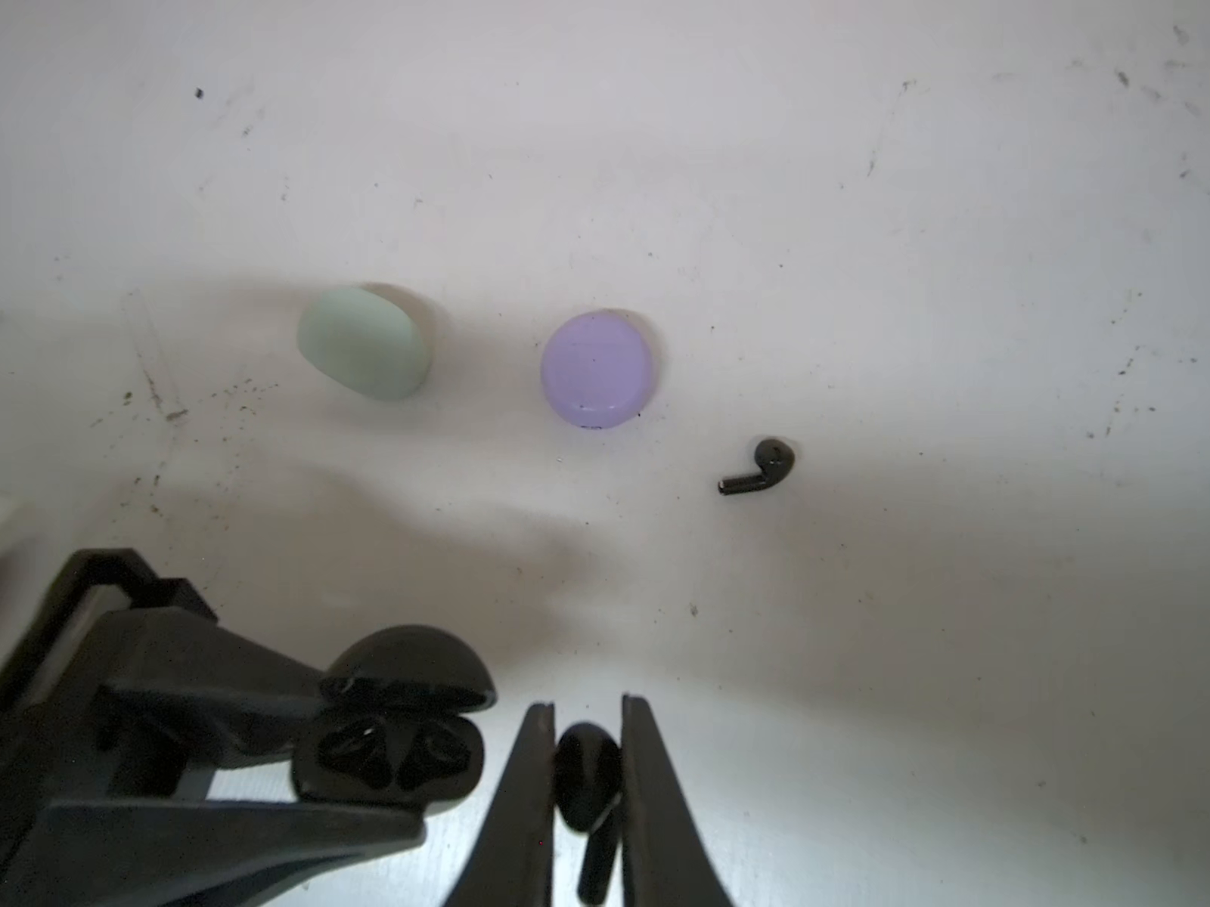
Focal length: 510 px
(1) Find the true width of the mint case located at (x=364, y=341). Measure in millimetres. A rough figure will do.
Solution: 41
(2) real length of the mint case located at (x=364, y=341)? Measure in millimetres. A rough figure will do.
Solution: 63
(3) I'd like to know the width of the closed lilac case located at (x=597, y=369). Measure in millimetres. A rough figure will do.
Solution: 49
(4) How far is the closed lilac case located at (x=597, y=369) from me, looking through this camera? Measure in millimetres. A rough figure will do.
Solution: 216
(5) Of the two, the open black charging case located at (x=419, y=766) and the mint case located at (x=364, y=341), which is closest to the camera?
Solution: open black charging case
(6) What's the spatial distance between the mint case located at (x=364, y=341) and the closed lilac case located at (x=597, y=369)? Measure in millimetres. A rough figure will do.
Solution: 105
